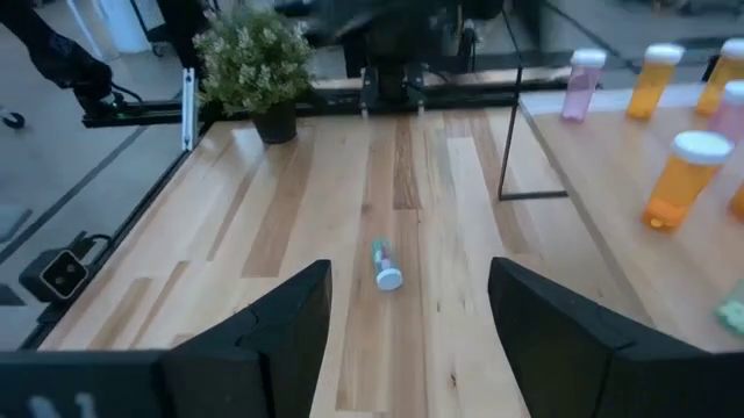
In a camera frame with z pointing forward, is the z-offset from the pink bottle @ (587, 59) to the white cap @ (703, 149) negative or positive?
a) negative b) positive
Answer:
a
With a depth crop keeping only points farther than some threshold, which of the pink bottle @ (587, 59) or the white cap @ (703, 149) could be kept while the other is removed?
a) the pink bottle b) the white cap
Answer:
a
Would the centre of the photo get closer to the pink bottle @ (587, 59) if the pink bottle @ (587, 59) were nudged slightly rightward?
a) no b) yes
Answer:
a
